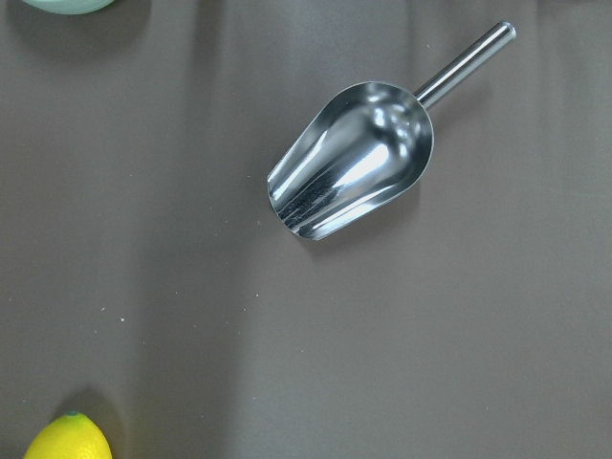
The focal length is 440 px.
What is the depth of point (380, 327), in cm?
37.8
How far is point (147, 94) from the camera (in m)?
0.40
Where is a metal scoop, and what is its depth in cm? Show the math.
Location: (361, 152)
Endpoints: (288, 226), (461, 53)
Size in pixels = √((461 − 288)² + (226 − 53)²) = 245 px
True size ≈ 19.8 cm
Distance from the camera = focal length × true size ÷ size in pixels = 440 × 19.8 ÷ 245 = 35.6 cm
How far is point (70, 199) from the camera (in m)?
0.39
